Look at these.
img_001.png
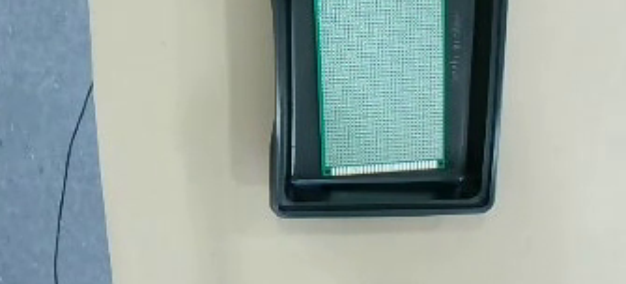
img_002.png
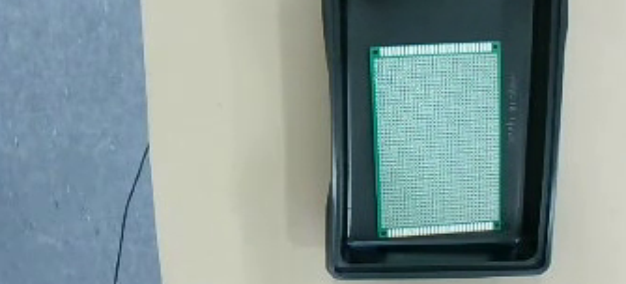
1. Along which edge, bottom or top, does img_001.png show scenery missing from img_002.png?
bottom
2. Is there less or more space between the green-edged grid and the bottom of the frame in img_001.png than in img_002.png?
more
